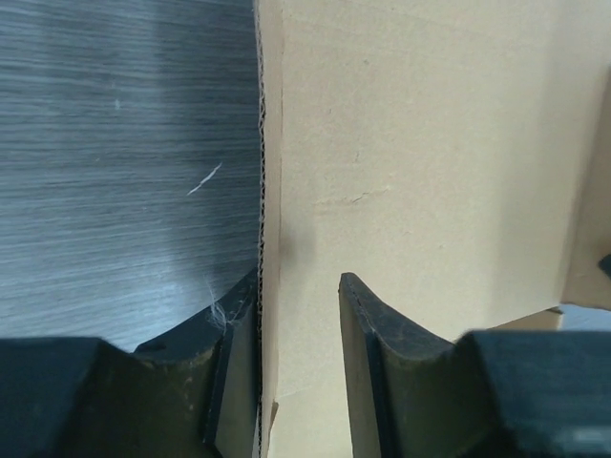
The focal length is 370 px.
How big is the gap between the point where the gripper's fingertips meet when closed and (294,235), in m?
0.05

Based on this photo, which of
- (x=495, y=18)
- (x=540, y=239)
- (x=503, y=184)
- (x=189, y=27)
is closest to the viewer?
(x=189, y=27)

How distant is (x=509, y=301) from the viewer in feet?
0.90

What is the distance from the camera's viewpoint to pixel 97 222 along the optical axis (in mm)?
189

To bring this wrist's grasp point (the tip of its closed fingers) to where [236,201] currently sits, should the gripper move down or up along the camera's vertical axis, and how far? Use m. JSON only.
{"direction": "up", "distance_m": 0.034}

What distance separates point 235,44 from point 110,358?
198 millimetres

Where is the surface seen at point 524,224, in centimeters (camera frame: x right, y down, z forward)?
(15.5, -0.4, 26.4)

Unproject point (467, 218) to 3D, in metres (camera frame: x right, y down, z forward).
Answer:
(0.105, -0.008, 0.242)

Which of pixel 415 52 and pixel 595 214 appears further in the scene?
pixel 595 214

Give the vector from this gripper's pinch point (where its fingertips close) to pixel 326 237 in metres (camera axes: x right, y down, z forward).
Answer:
(0.013, -0.013, 0.057)

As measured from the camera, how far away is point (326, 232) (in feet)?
0.68

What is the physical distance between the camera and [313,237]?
0.20m

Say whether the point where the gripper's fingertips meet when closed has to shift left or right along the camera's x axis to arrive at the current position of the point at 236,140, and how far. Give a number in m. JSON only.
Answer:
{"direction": "left", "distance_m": 0.037}

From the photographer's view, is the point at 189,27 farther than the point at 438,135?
No

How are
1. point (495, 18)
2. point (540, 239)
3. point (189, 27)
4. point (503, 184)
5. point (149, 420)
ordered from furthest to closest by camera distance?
point (540, 239)
point (503, 184)
point (495, 18)
point (189, 27)
point (149, 420)

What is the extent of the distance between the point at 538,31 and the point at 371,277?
19.0cm

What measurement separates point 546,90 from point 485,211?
3.60 inches

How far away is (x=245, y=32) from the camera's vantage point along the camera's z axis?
0.20 meters

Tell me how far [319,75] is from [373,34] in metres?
0.04

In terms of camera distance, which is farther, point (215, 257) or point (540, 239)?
point (540, 239)

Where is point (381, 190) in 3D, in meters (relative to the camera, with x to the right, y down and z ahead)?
(0.043, -0.023, 0.214)

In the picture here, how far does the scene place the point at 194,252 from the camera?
215 millimetres

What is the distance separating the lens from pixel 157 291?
210 millimetres

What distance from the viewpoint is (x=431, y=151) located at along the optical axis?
0.728 ft

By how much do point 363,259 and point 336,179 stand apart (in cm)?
4.9

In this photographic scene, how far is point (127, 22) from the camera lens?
17.5cm

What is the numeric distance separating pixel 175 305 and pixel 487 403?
0.21m
